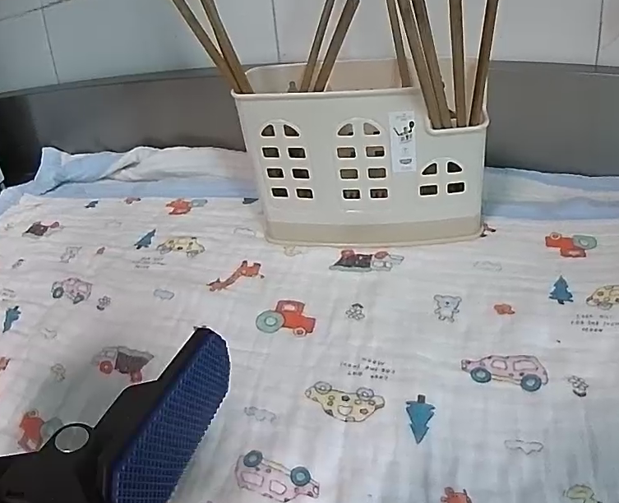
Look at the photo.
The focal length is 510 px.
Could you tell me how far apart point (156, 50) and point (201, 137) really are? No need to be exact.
118mm.
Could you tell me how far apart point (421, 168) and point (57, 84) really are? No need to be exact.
516mm.
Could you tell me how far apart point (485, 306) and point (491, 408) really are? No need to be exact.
90mm.
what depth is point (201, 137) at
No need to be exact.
563mm.
